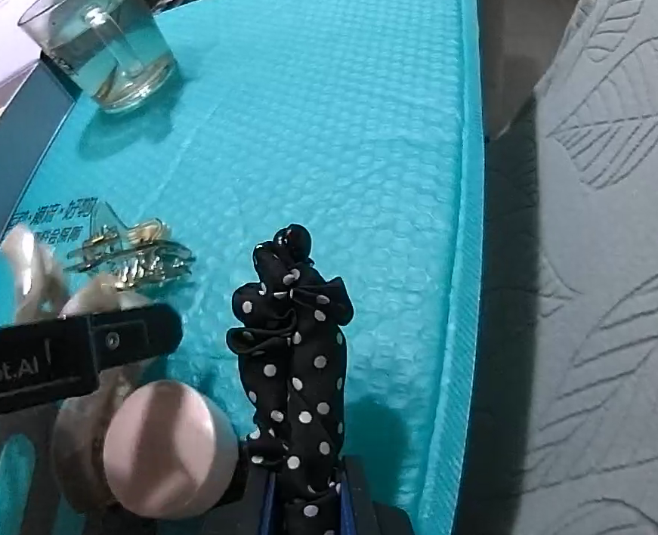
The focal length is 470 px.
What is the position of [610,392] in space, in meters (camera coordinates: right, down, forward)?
(0.109, 0.043, 0.151)

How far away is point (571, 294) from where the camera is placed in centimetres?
20.7

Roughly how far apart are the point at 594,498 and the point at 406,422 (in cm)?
7.8

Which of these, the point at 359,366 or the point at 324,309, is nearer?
the point at 324,309

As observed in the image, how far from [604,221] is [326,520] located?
189 mm

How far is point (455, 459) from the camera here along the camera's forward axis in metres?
0.130

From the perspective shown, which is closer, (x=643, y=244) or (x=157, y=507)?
(x=157, y=507)

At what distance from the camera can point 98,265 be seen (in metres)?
0.189

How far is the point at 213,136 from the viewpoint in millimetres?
256

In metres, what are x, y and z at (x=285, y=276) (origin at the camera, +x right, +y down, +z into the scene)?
(-0.010, 0.002, 0.113)

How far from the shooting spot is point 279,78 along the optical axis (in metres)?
0.269

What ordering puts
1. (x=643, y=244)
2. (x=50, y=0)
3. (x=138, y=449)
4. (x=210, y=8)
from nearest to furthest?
(x=138, y=449)
(x=643, y=244)
(x=50, y=0)
(x=210, y=8)

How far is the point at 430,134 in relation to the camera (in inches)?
8.08

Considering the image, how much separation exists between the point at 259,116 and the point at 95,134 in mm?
149

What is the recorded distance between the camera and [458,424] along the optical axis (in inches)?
5.33

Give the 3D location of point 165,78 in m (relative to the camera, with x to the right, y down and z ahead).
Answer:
(-0.120, -0.147, 0.319)

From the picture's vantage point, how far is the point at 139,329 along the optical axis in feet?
0.465

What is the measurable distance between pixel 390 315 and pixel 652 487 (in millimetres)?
109

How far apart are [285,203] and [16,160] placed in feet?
0.820

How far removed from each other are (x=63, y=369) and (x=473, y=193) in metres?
0.157

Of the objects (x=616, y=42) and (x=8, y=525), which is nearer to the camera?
(x=8, y=525)

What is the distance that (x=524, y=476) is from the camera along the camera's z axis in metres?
0.187

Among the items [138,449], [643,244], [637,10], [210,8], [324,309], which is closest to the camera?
[324,309]
